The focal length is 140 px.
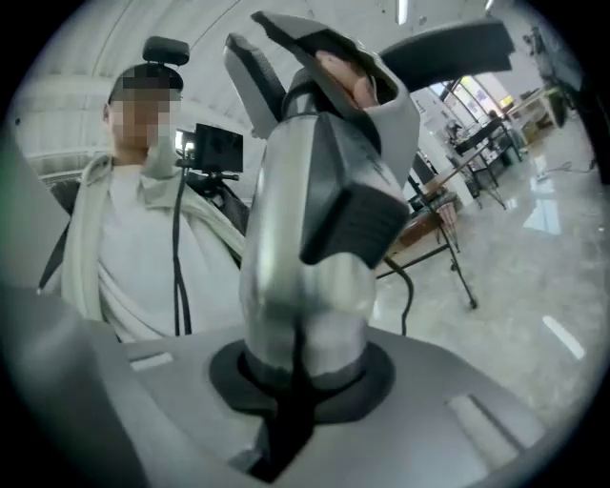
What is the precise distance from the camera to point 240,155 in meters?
0.274

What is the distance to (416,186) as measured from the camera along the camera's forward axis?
0.747 meters

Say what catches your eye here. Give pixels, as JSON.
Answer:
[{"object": "silver tube", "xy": [287, 230]}]

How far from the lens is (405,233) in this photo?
6.374 ft
